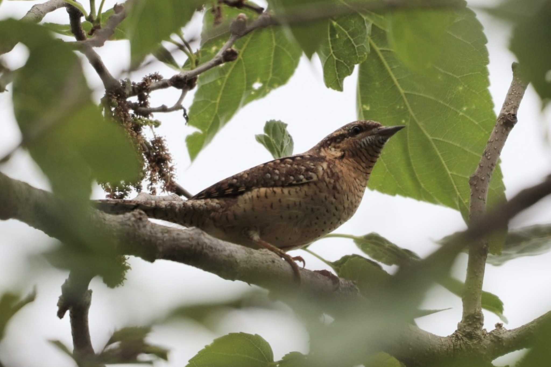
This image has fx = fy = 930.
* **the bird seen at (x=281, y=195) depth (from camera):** 19 inches
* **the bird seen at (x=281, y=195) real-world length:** 6 inches
